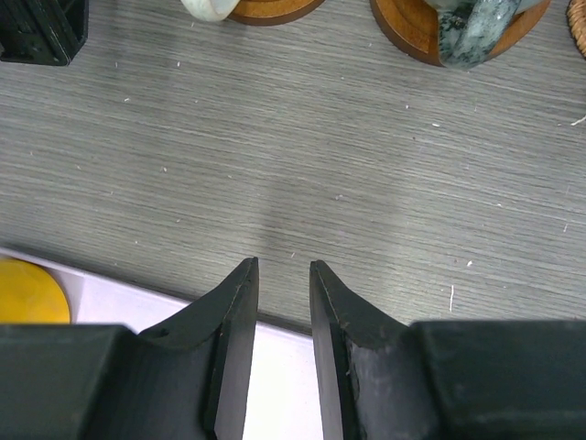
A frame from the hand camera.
Input: Does the brown coaster at x=407, y=22 appear on the left or right relative to the tool tip?
Options: right | left
Output: right
Input: After going 1 cm forward, am I still short of the bright yellow cup?
Options: No | Yes
Output: Yes
Input: need to line the fingers up with the bright yellow cup, which way, left or right?
Options: left | right
Output: left
Input: How far forward is the brown coaster at x=407, y=22, measured from the fingertips along where the gripper points?
Options: 39.3 cm | 9.2 cm | 14.9 cm | 24.2 cm
Output: 14.9 cm
